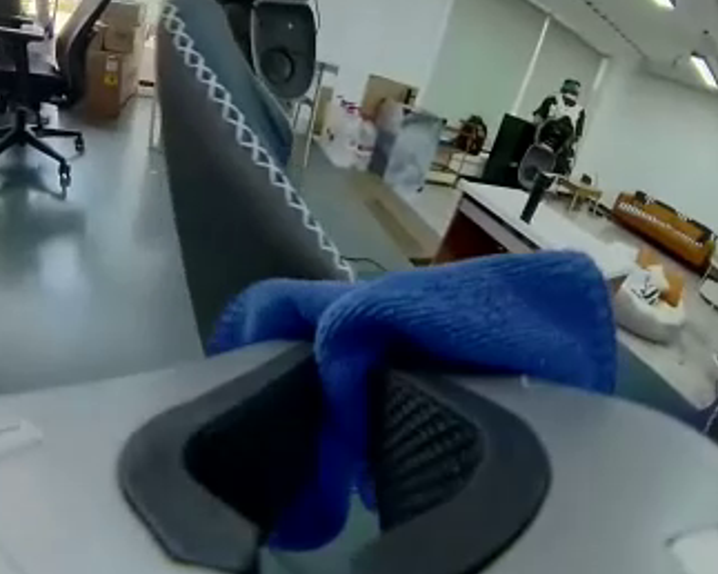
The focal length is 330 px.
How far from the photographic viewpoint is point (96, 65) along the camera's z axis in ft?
5.137

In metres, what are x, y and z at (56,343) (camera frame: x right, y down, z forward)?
(-0.789, 0.209, 0.747)

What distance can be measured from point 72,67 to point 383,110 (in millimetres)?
2651

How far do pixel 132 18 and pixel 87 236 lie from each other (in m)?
1.739

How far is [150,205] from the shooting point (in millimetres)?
1308

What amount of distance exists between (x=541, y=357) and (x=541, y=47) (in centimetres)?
498.0

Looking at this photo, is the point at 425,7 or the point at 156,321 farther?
the point at 425,7

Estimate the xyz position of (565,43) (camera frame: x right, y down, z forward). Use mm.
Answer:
(2952, -3103, 3353)

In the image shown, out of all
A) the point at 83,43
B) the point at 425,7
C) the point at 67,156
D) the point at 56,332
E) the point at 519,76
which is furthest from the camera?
the point at 519,76

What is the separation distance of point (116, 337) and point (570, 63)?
18.353 ft

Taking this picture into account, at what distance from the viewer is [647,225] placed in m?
4.233

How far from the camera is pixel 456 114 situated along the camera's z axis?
11.606 ft

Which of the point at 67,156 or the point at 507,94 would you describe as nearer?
the point at 67,156

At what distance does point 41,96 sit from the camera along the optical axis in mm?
911

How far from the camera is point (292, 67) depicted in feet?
3.769

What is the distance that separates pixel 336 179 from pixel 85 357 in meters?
1.868

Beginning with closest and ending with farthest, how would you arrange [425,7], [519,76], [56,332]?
[56,332]
[425,7]
[519,76]

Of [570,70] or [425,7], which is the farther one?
[570,70]

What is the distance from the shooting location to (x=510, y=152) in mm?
3506

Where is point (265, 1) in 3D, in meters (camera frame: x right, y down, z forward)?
(-0.364, -1.053, 0.929)

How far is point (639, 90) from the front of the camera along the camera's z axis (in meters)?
3.598

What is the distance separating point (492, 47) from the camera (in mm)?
3088

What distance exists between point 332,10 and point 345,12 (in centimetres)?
13.1
